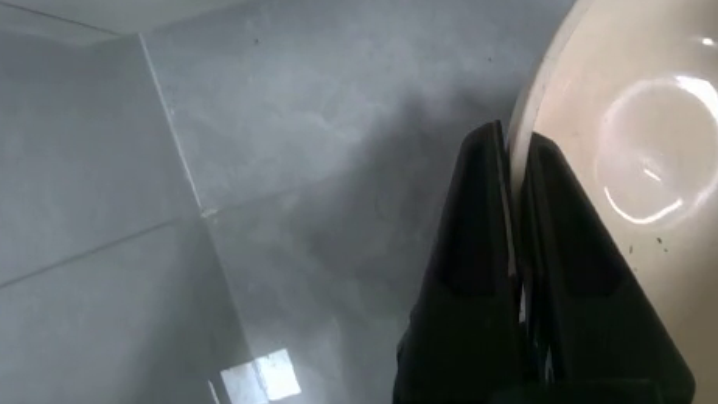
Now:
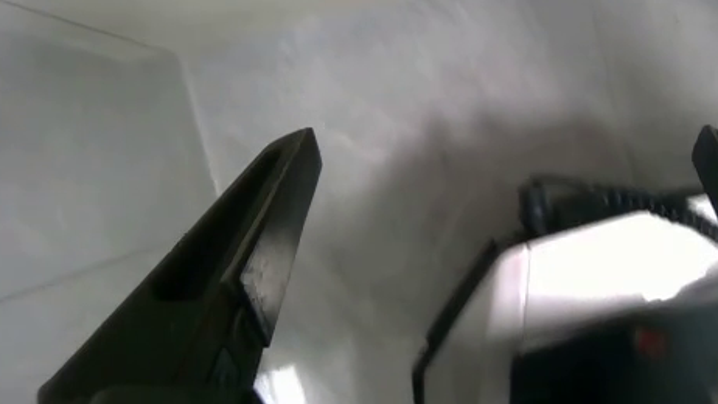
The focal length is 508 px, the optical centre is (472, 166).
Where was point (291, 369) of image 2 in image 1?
[283, 354]
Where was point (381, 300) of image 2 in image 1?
[365, 282]
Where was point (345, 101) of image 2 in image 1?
[318, 82]
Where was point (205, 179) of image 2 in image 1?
[176, 166]
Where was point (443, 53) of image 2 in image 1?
[416, 28]
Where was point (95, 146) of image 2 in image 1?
[54, 139]
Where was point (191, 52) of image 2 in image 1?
[153, 35]
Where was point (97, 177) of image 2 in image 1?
[58, 171]
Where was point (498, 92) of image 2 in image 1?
[473, 66]
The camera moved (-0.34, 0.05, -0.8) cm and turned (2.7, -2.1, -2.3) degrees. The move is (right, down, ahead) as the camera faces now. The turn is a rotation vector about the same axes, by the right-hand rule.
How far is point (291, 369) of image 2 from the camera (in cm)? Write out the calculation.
In image 1: (283, 354)
Lens distortion: small
Corrected for the turn = (283, 354) rotated by (-2.7, 2.1, 2.3) degrees = (293, 372)
Disparity in y = 372 - 369 = 3 px, too small to triangulate
Depth by eye ≈ 71.8 cm
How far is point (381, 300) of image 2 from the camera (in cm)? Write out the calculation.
In image 1: (365, 282)
Lens distortion: small
Corrected for the turn = (365, 282) rotated by (-2.7, 2.1, 2.3) degrees = (378, 302)
Disparity in x = 378 - 381 = -3 px, too small to triangulate
Depth by eye ≈ 71.7 cm
